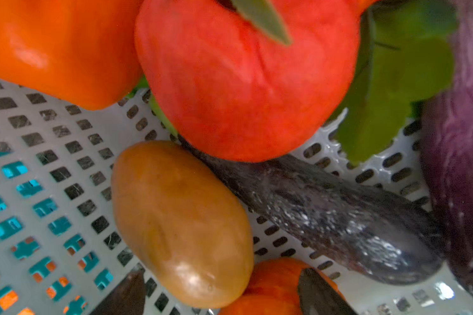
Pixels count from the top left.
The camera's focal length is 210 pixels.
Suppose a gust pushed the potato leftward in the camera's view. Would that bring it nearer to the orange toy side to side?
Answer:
no
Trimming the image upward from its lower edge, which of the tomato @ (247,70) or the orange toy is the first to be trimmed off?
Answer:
the orange toy
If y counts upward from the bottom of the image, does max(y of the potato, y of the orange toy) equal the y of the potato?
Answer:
yes
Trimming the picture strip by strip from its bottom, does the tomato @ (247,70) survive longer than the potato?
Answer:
yes
